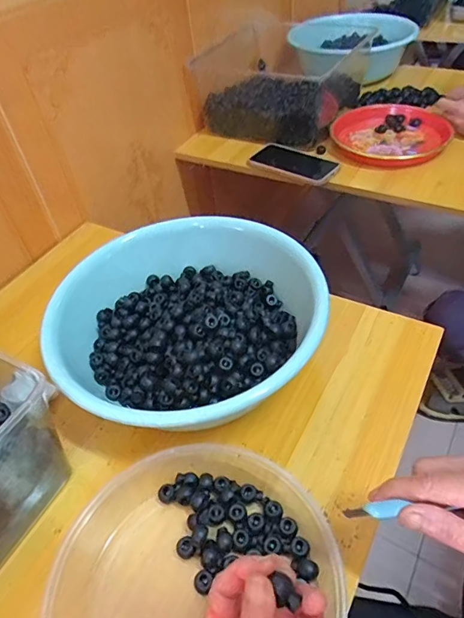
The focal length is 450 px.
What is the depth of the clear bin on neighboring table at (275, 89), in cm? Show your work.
Endpoints: (187, 65), (368, 65)
Physical size ≈ 37.5 cm
Apparent size = 368 - 187 = 181 px
Distance = focal length × physical size / apparent size = 450 × 37.5 / 181 = 93.2 cm
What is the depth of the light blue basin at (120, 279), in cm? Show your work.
Endpoints: (43, 323), (327, 323)
Physical size ≈ 31.6 cm
Apparent size = 327 - 43 = 284 px
Distance = focal length × physical size / apparent size = 450 × 31.6 / 284 = 50.1 cm
